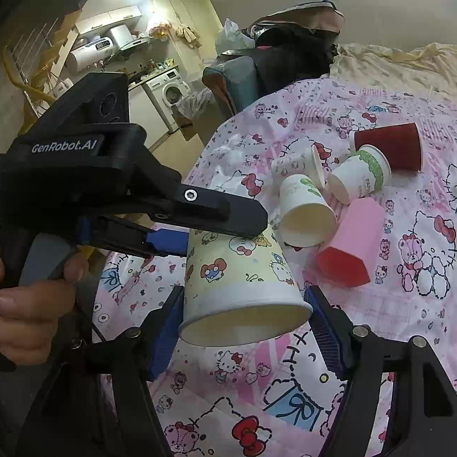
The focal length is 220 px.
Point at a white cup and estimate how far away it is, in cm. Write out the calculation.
Pixel: (308, 223)
Endpoints: (280, 210), (332, 210)
Span in the image = 332 − 280 = 52 px
Physical span ≈ 6.0 cm
Distance = focal length × physical span ÷ span in the image = 220 × 6.0 ÷ 52 = 25.4 cm
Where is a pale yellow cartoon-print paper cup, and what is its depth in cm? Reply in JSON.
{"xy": [242, 294], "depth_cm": 8.0}
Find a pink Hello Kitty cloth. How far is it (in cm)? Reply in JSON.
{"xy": [264, 408], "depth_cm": 15.9}
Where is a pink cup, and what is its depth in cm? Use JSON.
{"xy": [347, 259], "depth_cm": 19.5}
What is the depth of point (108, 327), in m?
0.24
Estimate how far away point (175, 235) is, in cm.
16.0
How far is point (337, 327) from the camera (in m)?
0.07
